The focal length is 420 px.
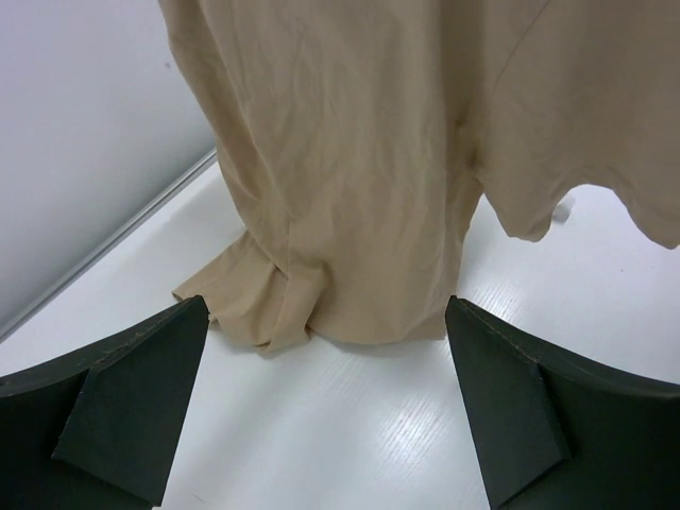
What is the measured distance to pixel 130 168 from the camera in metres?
0.635

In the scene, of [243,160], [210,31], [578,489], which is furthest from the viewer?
[243,160]

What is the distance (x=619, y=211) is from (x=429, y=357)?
1.071 ft

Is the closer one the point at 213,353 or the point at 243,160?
the point at 243,160

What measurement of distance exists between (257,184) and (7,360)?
15.88 inches

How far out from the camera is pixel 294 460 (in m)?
0.432

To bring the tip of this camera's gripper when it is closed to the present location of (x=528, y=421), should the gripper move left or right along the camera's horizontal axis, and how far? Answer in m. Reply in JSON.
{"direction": "right", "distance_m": 0.045}

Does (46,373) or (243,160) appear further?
(243,160)

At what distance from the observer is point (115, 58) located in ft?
1.798

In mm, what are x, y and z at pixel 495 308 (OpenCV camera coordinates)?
(181, 63, 496)

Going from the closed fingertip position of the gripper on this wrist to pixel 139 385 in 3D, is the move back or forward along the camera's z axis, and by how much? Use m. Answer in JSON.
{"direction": "back", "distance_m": 0.048}

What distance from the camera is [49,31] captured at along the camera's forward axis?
0.481m

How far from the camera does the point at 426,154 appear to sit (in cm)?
30.0

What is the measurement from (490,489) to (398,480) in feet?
1.127

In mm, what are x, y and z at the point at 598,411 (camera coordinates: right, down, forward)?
(39, 24, 63)

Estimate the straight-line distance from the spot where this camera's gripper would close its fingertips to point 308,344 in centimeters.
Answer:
36.1

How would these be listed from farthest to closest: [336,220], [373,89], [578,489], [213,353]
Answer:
[213,353] > [336,220] > [373,89] > [578,489]

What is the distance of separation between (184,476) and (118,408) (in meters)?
0.414

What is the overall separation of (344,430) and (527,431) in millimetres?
388

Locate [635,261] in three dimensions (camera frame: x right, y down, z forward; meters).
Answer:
(0.358, 0.008, 0.505)

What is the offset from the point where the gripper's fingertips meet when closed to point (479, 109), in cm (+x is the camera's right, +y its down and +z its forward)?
(9.7, -11.6, 12.8)

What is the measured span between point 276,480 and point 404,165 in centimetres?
33.8

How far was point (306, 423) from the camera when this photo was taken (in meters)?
0.451

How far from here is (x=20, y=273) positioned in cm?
58.1

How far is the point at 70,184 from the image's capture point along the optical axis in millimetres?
578

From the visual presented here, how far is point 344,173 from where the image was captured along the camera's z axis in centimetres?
38.4

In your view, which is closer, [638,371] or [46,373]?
[46,373]
